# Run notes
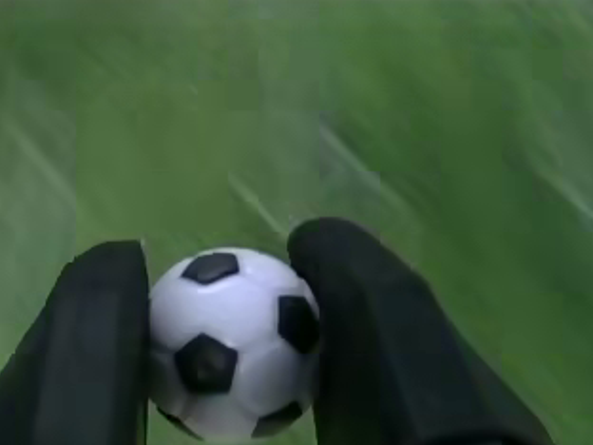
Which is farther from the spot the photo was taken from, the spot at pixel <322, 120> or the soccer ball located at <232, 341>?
the spot at pixel <322, 120>

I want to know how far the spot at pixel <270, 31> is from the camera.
The camera is 23.8 cm from the spot at pixel <270, 31>.

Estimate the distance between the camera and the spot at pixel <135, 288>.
It's roughly 7.8 cm from the lens.

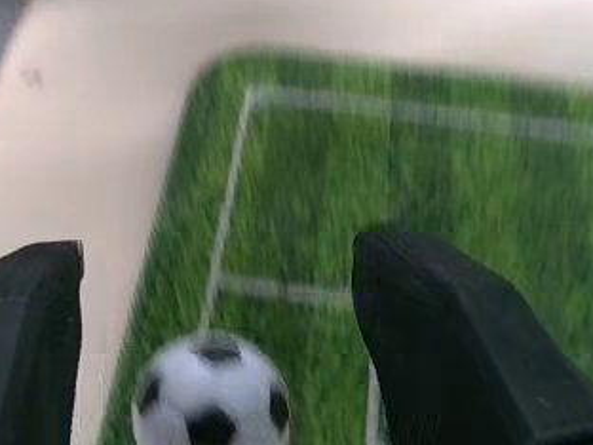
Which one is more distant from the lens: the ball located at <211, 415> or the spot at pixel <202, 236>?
The spot at pixel <202, 236> is further.

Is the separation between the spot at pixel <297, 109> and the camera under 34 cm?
yes

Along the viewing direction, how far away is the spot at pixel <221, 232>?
Its depth is about 14.4 cm.

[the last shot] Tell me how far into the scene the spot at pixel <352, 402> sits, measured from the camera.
Estimated at 12.8 cm.

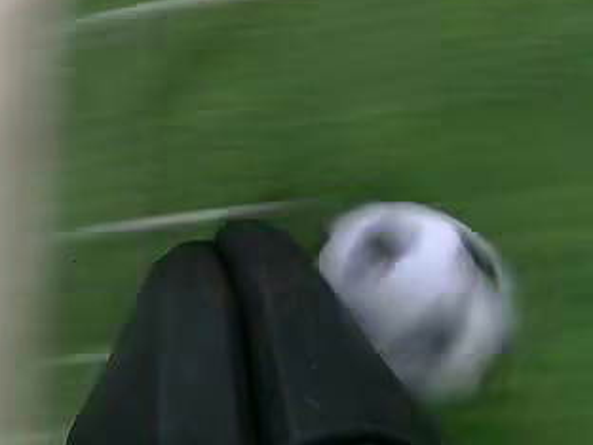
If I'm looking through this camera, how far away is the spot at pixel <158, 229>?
The spot at pixel <158, 229> sits about 10.8 cm away.

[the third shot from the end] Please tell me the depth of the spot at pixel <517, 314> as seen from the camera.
Maybe 18.3 cm.

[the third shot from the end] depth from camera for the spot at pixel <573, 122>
Depth: 22.3 cm.

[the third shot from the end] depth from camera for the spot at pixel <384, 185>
20.3 cm, roughly.

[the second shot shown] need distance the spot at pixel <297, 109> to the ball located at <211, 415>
They're about 8.0 cm apart.

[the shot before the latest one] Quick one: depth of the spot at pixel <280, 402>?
It's about 10.8 cm away.

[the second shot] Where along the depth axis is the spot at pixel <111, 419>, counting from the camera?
Its depth is about 12.3 cm.

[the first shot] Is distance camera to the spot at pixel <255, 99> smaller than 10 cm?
no

